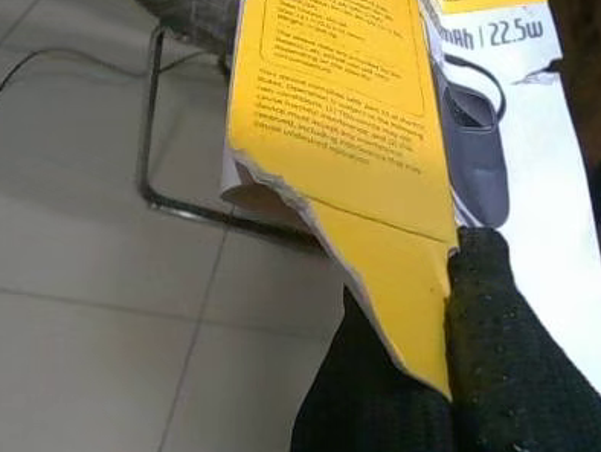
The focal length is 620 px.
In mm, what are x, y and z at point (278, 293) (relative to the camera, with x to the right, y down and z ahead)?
(-32, 106, 967)

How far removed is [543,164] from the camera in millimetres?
154

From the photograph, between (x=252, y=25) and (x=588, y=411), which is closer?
(x=588, y=411)

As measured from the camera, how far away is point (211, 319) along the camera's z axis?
93.3cm

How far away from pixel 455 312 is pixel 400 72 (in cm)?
5.7

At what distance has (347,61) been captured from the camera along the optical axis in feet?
0.348

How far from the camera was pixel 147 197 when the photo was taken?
1.042 meters

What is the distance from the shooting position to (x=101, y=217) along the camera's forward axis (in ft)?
3.378

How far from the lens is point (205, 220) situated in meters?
1.040

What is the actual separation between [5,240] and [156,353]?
0.310m

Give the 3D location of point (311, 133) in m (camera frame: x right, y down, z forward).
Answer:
(0.002, -0.013, 0.090)

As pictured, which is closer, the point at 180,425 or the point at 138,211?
the point at 180,425

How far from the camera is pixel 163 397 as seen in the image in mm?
861

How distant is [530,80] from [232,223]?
882mm

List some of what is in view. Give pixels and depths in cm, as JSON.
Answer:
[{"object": "box", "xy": [337, 84], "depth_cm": 10.1}]

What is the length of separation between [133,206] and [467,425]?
103.0 centimetres

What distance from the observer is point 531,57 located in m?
0.178

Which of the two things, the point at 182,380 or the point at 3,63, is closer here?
the point at 182,380
